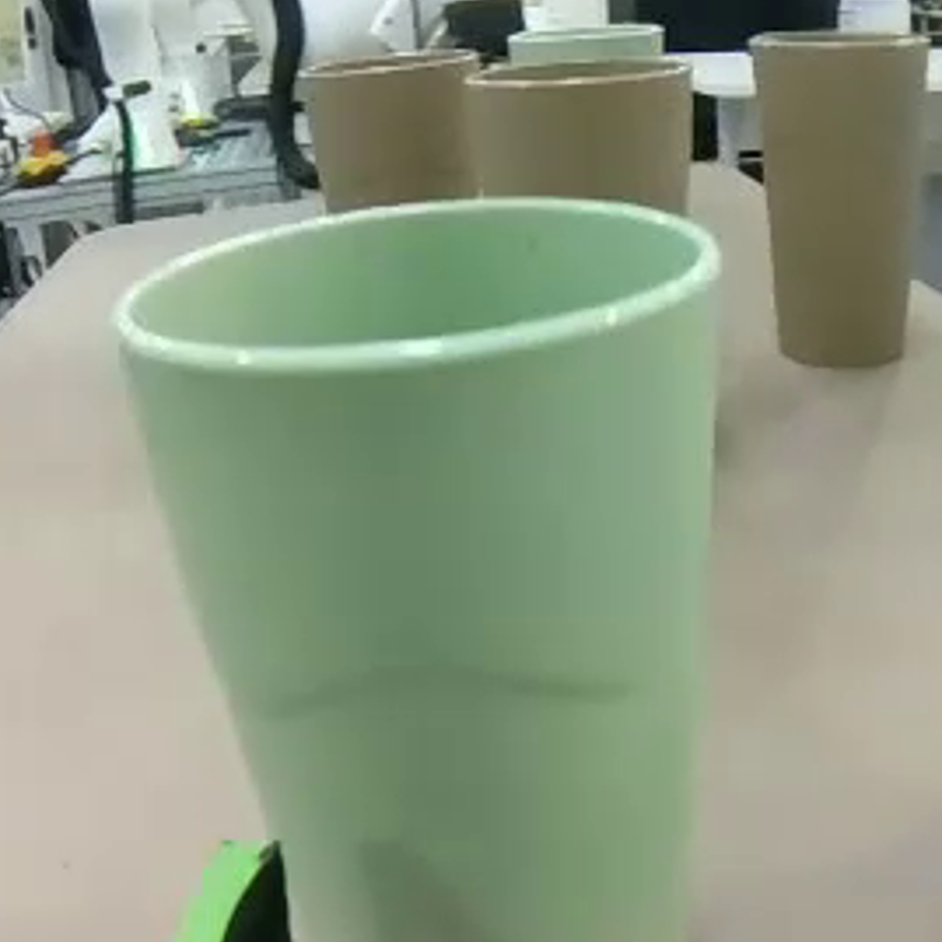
(1) Going by the photo, to move the mint cup seen at (425, 421) to where the taupe cup seen at (838, 96) is, would you go right or left?
Solution: right
(2) Given a 30 millimetres finger opening, is the taupe cup seen at (838, 96) too wide? Return a boolean.
Solution: True
(3) What is the depth of the taupe cup seen at (838, 96) relative to the mint cup seen at (425, 421), as seen from the camera: farther or closer?
Solution: farther
(4) Down or up in the picture: which way must the taupe cup seen at (838, 96) go to end up at the mint cup seen at (425, 421)?
Solution: down
